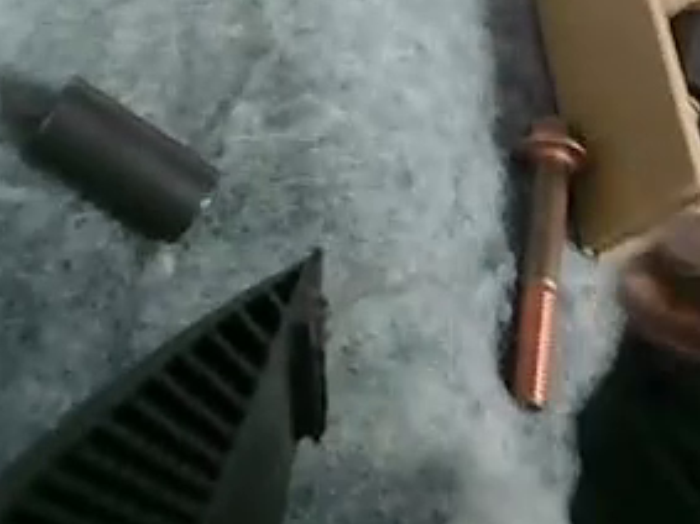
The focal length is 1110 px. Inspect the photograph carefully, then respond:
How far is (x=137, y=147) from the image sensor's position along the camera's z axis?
0.21 m

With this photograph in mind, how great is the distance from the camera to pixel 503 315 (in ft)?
0.86

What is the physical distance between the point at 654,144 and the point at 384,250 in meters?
0.07

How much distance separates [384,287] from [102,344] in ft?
0.22

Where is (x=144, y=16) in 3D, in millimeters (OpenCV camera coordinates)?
(-45, -54, 242)

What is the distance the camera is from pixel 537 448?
0.25 m

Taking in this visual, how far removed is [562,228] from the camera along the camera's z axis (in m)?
0.28

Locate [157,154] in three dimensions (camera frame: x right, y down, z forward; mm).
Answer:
(-37, -21, 213)

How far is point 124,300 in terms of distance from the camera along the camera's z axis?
0.696ft

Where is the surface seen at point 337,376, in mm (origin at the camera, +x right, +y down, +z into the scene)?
(-3, 23, 231)

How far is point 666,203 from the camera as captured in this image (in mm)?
265

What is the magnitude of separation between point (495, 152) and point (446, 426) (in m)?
0.08

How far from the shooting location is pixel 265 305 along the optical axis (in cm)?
13.1

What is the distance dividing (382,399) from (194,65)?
8.3cm

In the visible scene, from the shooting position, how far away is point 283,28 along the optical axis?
0.26 m

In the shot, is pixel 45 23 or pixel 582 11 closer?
pixel 45 23

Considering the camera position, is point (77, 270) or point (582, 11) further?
point (582, 11)

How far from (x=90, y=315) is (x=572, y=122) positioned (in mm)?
149

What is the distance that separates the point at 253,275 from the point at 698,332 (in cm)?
12.3

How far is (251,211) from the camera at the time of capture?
0.24 metres
